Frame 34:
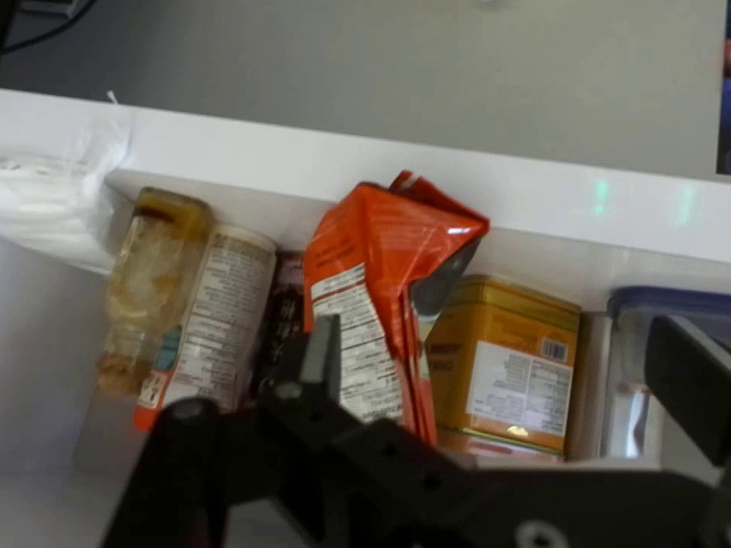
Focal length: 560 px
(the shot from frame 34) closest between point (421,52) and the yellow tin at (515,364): The yellow tin at (515,364).
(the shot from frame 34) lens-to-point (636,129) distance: 0.48 metres.
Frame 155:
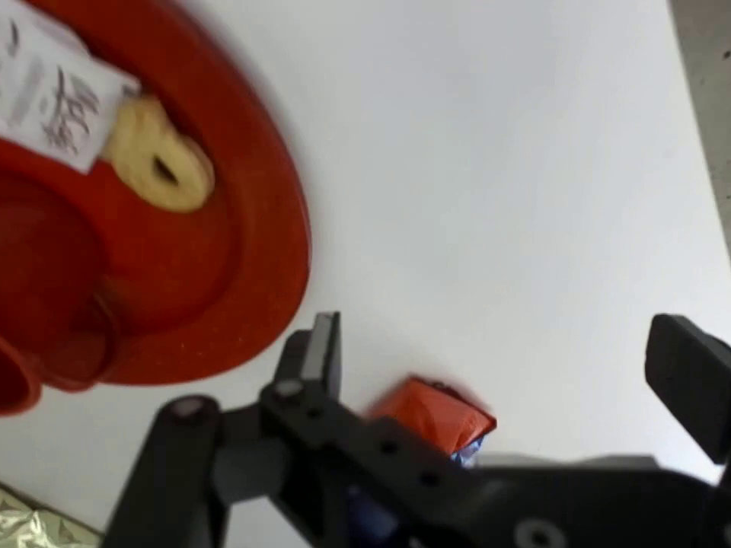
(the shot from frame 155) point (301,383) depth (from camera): 0.12 metres.
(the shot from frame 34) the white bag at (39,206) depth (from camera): 0.33 metres.
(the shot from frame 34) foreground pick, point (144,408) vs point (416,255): Point (416,255).
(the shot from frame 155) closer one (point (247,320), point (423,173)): Point (423,173).
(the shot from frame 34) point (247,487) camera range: 0.11 metres.
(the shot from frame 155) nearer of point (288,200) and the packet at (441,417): Point (288,200).
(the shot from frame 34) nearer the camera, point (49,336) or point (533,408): Point (533,408).
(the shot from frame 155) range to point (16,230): 0.25 metres.
